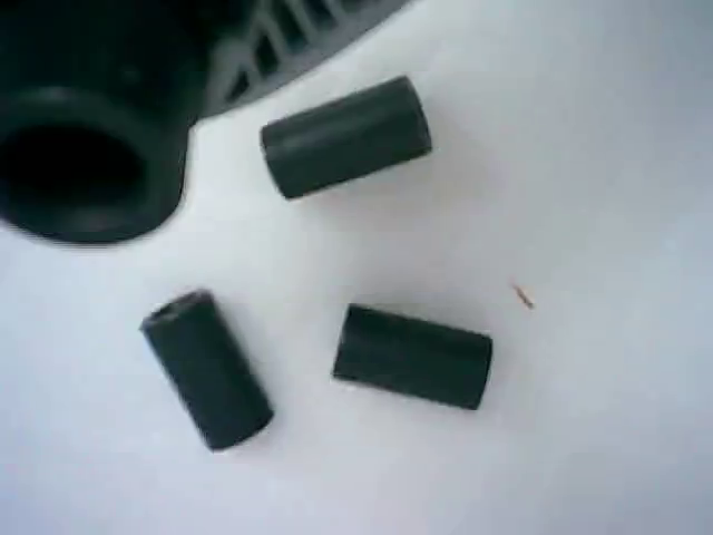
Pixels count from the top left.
What depth would a depth sensor at the camera report for the black hollow sleeve seen at 206,371? Report lengths in centimetres.
Approximately 22.9 cm.
If I'm looking through this camera, how far away is the point at 205,425? Report lengths in centimetres.
Approximately 22.5 cm.
Give me the depth of the point at 232,410. Report lengths in centimetres.
Approximately 22.8 cm.
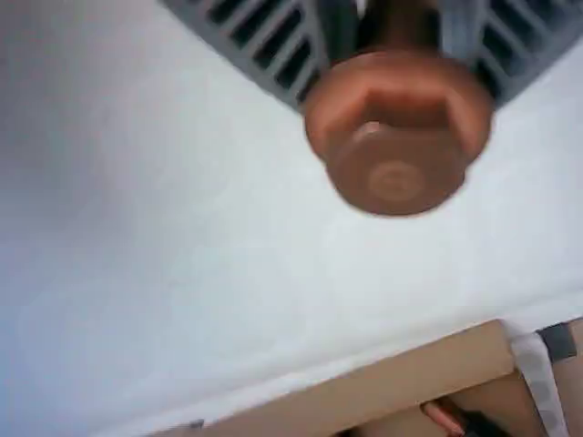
What depth would a depth sensor at the camera report for the point at 25,339? Report lengths in centimetres.
Approximately 30.5 cm.
If I'm looking through this camera, how far away is the point at 497,411? Report lengths in centimetres.
Approximately 30.0 cm.
Give me the depth of the point at 287,333. Report lengths in centimetres.
Approximately 31.7 cm.
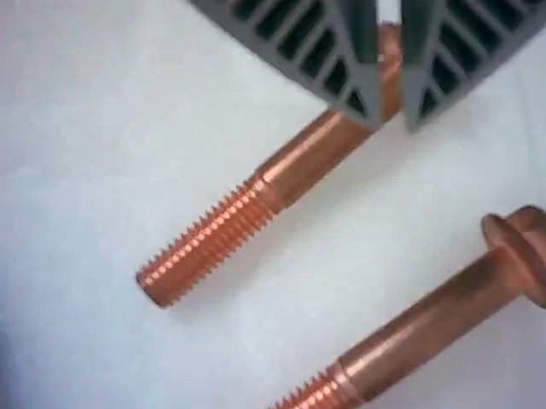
What depth would a depth sensor at the camera report for the point at 107,137? Report lengths in centimetres.
Approximately 16.0 cm.
If I'm looking through this camera, how far away is the point at 273,134? Report lengths in centimetres.
Approximately 15.9 cm.
Give me the depth of the point at 34,83. Report lengths in centimetres.
Approximately 15.3 cm.
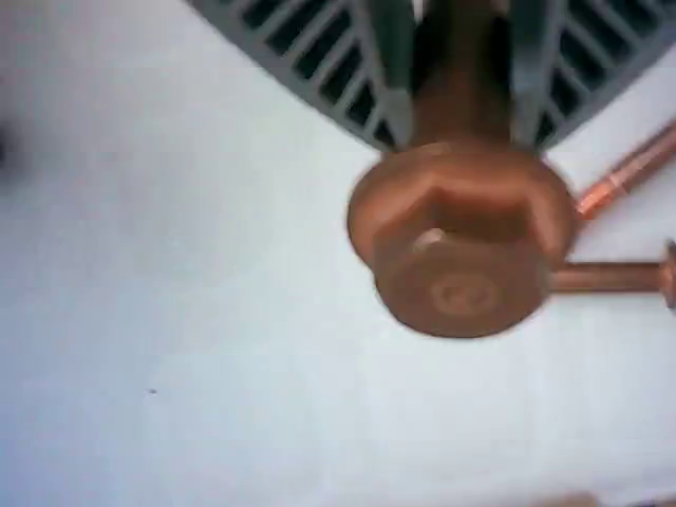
What depth would a depth sensor at the camera report for the point at 486,348? Report lengths in centimetres.
Approximately 30.6 cm.
If I'm looking through this camera, how far away is the point at 482,345? Report lengths in centimetres.
Approximately 30.6 cm.
Give me the depth of the point at 151,464. Report lengths in centimetres.
Approximately 29.4 cm.
